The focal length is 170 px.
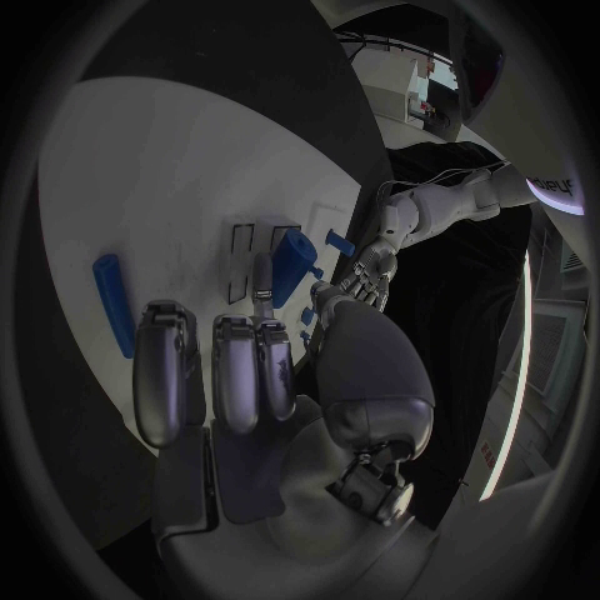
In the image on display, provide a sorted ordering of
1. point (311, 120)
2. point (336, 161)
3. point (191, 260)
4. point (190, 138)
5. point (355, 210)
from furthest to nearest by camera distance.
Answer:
point (355, 210) → point (336, 161) → point (311, 120) → point (191, 260) → point (190, 138)

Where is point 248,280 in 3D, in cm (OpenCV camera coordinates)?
(-4.2, -1.3, 14.4)

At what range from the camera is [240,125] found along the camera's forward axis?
8.5cm

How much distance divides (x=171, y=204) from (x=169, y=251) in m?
0.024

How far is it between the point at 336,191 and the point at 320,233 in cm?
5.7

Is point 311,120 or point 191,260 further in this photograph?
point 311,120

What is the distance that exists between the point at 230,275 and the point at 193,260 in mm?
31

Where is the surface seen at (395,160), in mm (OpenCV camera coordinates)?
(782, -873, 1017)

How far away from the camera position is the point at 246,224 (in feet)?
0.382

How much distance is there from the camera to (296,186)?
0.155 m

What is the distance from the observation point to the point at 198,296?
0.392 ft

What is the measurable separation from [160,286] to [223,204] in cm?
6.2

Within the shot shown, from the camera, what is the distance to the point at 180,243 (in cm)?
9.1

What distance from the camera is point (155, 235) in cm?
7.5

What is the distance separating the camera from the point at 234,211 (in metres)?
0.114

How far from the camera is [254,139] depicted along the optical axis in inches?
3.85

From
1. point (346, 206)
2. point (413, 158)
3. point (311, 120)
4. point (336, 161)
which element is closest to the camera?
point (311, 120)

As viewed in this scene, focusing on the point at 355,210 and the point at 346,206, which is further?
the point at 355,210

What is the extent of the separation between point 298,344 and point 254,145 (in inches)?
12.88

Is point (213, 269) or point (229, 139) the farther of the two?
point (213, 269)

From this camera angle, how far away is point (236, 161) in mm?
97

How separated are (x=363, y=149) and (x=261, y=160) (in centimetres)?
22.3

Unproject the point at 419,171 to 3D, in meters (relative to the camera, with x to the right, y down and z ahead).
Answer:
(0.951, -0.787, 0.950)
